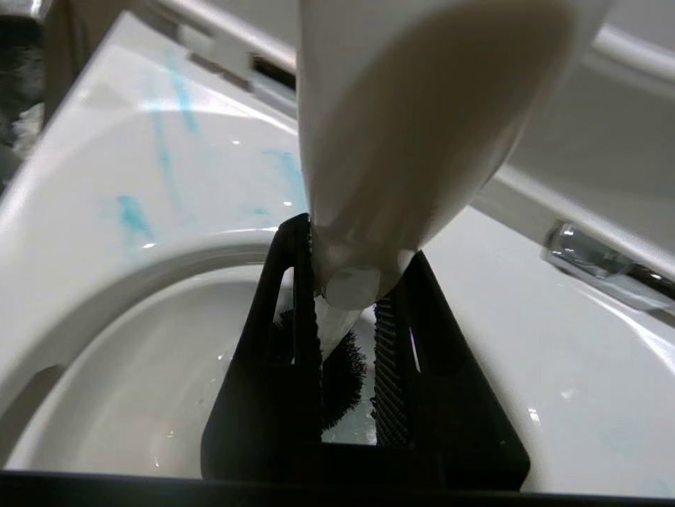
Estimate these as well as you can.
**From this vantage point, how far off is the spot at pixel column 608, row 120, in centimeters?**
15.7 centimeters.

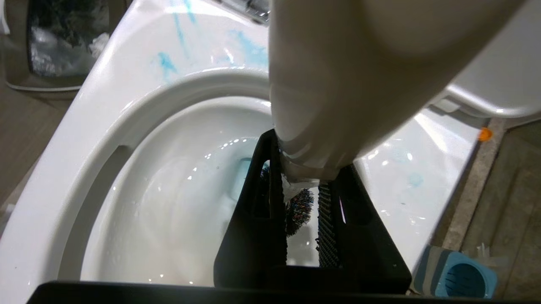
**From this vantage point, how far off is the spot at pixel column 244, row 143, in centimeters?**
42.6 centimeters.

